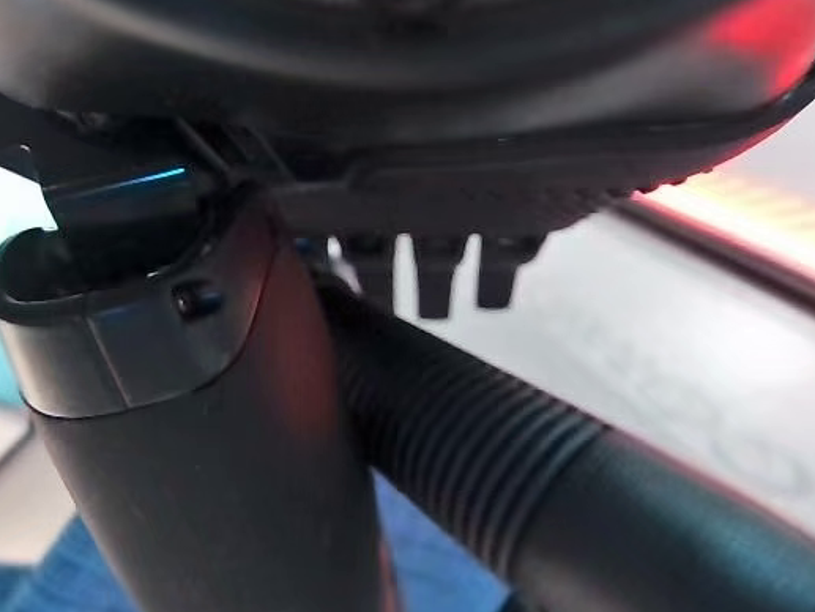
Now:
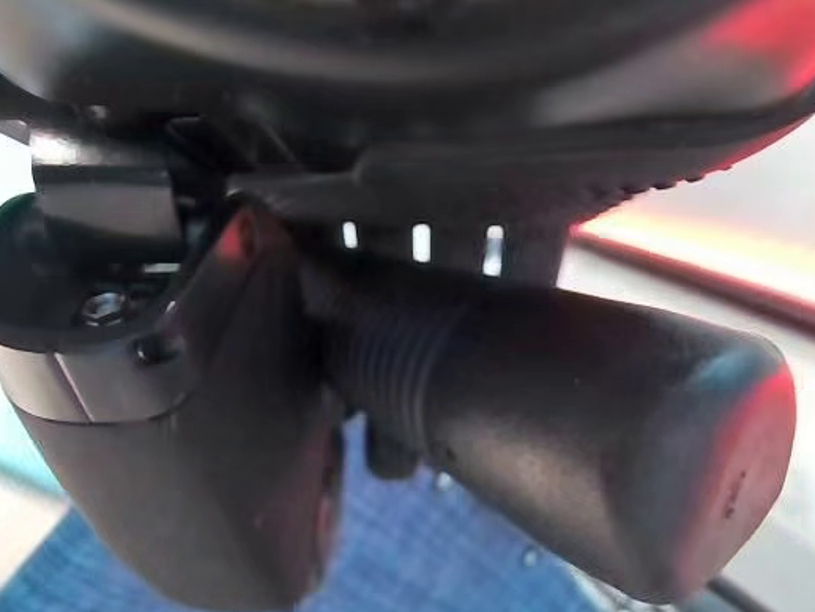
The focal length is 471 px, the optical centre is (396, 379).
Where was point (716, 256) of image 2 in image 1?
hidden
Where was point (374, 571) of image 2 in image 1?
hidden
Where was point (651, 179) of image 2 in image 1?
on the gripper
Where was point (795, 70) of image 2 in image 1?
on the gripper
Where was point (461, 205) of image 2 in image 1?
on the gripper
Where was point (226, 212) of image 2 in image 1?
on the gripper
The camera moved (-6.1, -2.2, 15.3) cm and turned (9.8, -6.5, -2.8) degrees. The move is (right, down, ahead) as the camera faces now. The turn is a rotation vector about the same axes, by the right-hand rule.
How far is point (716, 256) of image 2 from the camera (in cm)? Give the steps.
Match in image 1: hidden, so can't triangulate
Estimated depth: about 87.5 cm
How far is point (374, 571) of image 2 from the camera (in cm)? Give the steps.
Match in image 1: hidden, so can't triangulate
Estimated depth: about 22.3 cm
